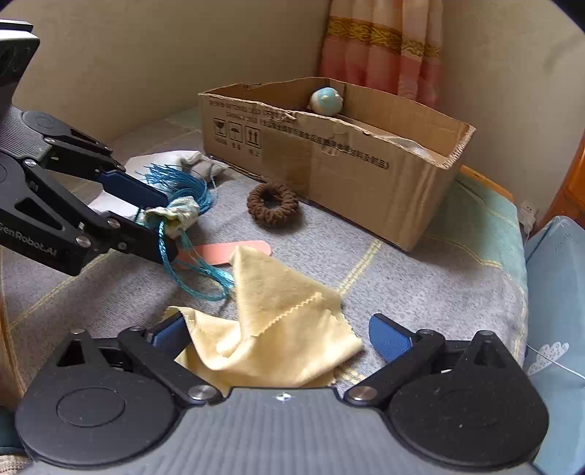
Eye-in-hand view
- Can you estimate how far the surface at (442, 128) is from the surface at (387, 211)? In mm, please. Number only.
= 248
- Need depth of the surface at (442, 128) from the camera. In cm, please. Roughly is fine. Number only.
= 31
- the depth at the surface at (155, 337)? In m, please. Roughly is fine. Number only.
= 0.09
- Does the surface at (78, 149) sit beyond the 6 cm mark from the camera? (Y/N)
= Y
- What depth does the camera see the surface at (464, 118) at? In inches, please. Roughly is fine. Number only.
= 32
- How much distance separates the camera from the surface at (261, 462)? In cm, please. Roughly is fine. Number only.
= 4
